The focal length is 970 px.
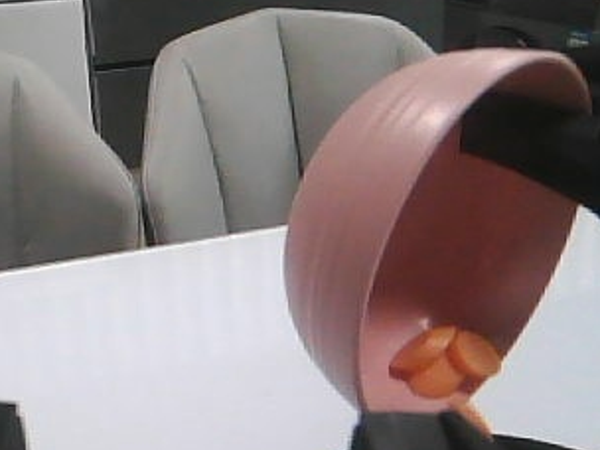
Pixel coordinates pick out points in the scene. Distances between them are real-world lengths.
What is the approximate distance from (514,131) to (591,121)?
0.02m

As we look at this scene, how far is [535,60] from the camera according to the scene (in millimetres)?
334

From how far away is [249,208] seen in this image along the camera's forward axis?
1234 millimetres

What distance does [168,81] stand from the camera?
3.855ft

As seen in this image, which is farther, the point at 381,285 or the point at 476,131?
the point at 381,285

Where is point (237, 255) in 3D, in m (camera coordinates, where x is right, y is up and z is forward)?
(-0.057, -0.028, 0.890)

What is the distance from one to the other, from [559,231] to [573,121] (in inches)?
2.05

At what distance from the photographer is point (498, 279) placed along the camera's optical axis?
1.277 feet

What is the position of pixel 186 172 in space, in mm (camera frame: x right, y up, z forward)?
(-134, 62, 1141)

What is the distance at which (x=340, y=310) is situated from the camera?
0.28 meters

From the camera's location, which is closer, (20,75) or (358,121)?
(358,121)

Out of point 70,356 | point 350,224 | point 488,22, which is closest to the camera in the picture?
point 350,224

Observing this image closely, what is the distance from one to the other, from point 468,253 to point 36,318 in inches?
18.48

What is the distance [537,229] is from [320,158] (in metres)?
0.11

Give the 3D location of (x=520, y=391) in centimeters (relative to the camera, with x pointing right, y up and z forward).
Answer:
(14.3, -11.0, 65.8)

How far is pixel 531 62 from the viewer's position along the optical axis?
0.33 meters

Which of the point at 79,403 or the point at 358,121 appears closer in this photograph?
the point at 358,121

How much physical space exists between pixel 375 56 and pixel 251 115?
182 millimetres

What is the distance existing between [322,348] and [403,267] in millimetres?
98

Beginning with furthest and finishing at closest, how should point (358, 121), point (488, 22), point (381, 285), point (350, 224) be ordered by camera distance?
point (488, 22)
point (381, 285)
point (358, 121)
point (350, 224)

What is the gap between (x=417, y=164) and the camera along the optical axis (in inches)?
10.84

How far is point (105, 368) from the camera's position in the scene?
685mm

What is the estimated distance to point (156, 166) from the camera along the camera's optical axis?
110.7cm
